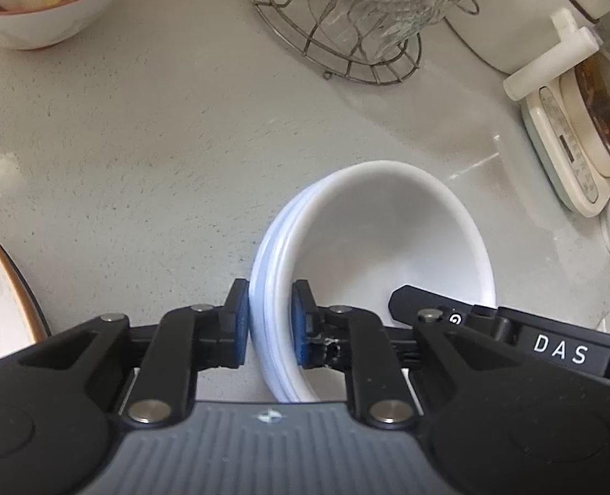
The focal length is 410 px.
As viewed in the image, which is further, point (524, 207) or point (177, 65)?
point (524, 207)

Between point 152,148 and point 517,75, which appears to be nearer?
point 152,148

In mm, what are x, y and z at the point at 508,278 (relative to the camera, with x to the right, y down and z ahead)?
(174, 31, 320)

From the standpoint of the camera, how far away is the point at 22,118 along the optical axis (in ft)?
0.566

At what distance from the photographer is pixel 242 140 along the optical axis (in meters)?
0.232

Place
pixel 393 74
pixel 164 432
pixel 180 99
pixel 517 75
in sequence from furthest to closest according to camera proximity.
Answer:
pixel 517 75 → pixel 393 74 → pixel 180 99 → pixel 164 432

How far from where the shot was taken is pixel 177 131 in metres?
0.214

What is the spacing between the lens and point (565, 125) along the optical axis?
1.254 ft

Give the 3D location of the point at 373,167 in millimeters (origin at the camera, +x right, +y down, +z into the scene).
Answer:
(28, -32, 165)

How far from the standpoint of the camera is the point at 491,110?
36.8 centimetres

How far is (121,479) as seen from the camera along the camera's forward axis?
46 mm

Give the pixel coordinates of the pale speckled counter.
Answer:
(163, 147)

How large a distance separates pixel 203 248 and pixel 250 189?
0.045m

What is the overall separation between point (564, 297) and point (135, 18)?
0.452m

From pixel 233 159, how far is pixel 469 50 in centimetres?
31.4

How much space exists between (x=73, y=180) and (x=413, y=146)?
0.772ft

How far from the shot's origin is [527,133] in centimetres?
39.4

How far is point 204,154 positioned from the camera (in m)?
0.219
